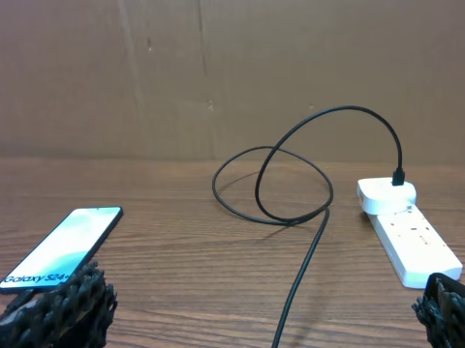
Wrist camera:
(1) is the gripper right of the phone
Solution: Yes
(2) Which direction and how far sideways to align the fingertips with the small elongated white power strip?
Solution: 159 mm right or so.
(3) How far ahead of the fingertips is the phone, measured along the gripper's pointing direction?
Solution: 240 mm.
